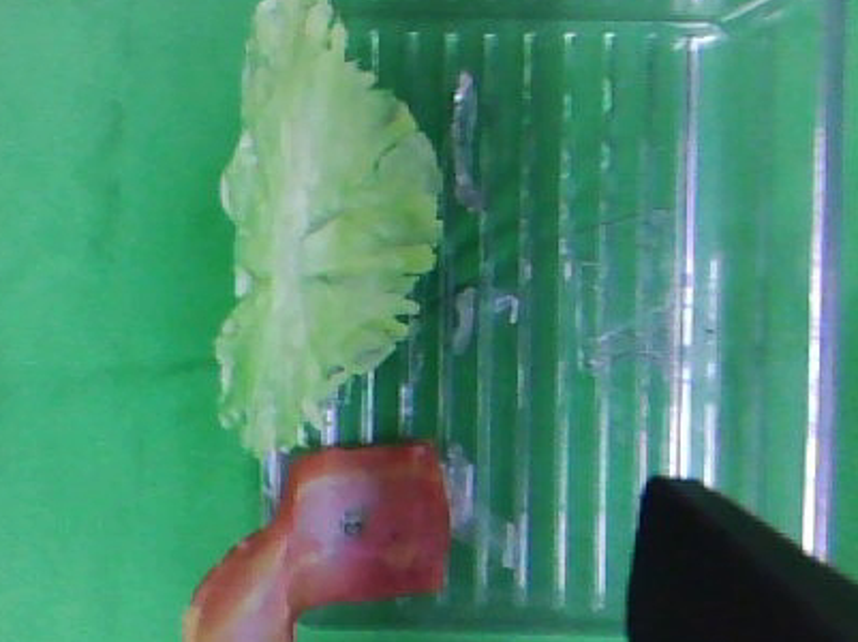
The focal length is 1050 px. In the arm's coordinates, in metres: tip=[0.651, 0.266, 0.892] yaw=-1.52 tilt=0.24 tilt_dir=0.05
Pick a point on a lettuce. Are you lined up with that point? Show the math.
Lettuce: pixel (332, 176)
Going straight down, the gripper lands at: (279, 370)
Error right in the image ≈ 0.013 m
Error up in the image ≈ 0.040 m
Image right, in the arm's axes = (cos(yaw), sin(yaw)) = (cos(-1.52), sin(-1.52)) = (0.051, -0.999)
Image up, in the arm's axes = (-sin(yaw), cos(yaw)) = (0.999, 0.051)
Move = error right * image right + error up * image up = 0.013 * (0.051, -0.999) + 0.040 * (0.999, 0.051) = (0.041, -0.011) m
Target = tip + move = (0.651, 0.266) + (0.041, -0.011) = (0.692, 0.255) m
Distance to move = sqrt(0.041^2 + (-0.011)^2) = 0.042 m
Lined up (within 0.02 m)? 0.042 >= 0.02, so no
